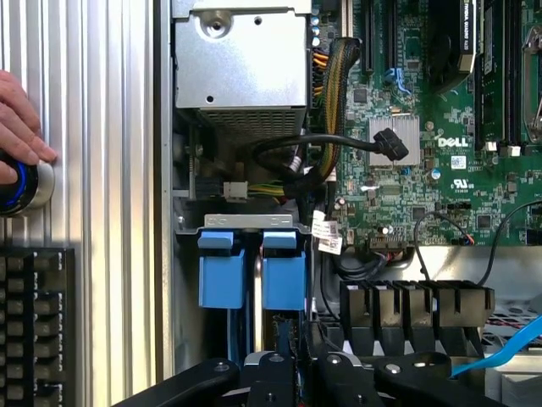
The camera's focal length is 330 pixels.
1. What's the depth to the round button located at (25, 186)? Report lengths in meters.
0.302 meters
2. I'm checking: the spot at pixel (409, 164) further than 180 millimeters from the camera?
yes
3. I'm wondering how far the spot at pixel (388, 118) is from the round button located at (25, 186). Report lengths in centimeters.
33.5 centimeters
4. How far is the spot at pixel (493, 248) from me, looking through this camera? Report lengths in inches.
11.4 inches
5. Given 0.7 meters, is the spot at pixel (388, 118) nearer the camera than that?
yes
